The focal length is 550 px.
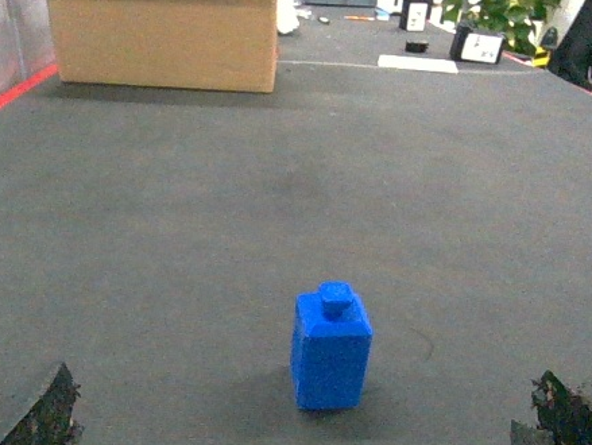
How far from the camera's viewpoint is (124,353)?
41.9 cm

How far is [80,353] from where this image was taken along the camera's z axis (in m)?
0.415

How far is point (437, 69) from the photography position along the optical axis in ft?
5.088

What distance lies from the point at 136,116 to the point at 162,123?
66 millimetres

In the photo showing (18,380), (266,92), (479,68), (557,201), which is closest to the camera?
(18,380)

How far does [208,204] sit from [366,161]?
0.956 feet

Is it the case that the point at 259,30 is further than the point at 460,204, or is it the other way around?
the point at 259,30

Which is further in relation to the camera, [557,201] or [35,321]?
[557,201]

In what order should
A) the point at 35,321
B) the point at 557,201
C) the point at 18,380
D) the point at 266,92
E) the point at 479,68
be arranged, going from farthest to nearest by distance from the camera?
the point at 479,68
the point at 266,92
the point at 557,201
the point at 35,321
the point at 18,380

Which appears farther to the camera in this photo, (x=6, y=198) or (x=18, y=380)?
(x=6, y=198)

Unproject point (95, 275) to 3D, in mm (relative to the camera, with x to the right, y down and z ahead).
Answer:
(-195, 52, 515)

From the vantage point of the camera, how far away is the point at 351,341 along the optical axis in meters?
0.354

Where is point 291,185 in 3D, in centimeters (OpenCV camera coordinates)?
(-0.7, -4.9, 74.7)

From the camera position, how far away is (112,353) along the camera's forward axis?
0.418 metres

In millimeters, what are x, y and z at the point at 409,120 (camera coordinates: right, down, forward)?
(213, -192, 1070)

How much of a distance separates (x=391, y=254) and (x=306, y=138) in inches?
15.48

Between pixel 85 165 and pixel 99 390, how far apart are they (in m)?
0.463

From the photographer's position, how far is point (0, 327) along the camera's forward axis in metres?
0.436

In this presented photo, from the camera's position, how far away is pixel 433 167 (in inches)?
33.36

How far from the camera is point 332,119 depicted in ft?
3.432

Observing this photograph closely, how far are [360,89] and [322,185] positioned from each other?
1.943ft

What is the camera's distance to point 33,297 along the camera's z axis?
0.477 m

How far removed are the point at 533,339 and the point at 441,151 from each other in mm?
498
